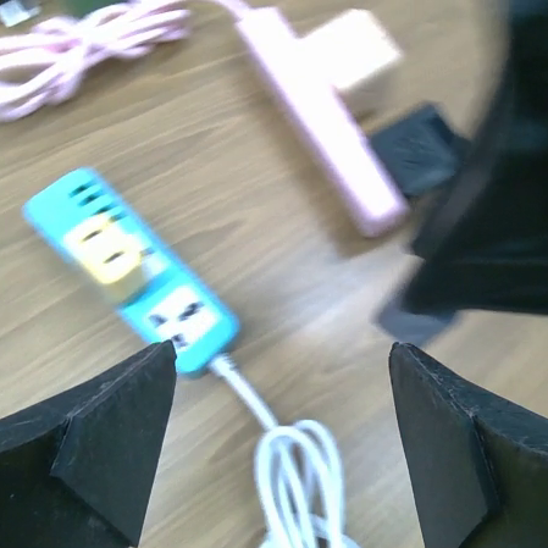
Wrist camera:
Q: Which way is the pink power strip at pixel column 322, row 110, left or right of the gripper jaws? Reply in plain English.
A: Aligning the TCP with the pink power strip at pixel column 322, row 110 requires a shift to the right.
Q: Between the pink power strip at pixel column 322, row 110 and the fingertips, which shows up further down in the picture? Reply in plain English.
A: In the picture, the fingertips appear further down.
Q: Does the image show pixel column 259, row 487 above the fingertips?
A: No.
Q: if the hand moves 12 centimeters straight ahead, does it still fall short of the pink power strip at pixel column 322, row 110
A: Yes
